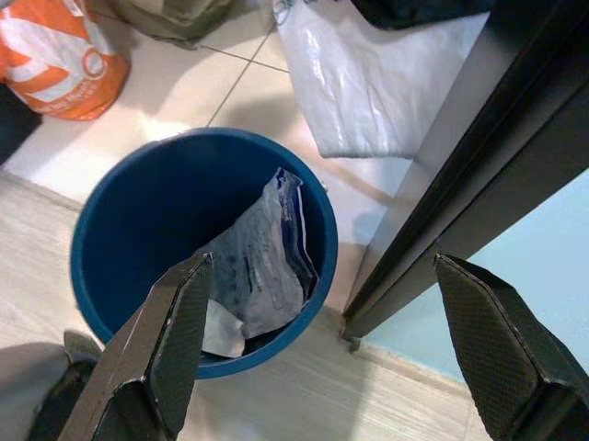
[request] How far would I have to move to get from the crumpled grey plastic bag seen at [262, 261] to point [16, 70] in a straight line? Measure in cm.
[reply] 61.3
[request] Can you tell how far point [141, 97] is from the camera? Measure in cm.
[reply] 90.6
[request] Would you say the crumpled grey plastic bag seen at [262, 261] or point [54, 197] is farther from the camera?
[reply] point [54, 197]
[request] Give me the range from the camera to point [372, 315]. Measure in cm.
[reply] 44.4
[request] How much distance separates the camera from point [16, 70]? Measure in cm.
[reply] 70.8
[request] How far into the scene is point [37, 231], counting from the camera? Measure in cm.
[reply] 75.4
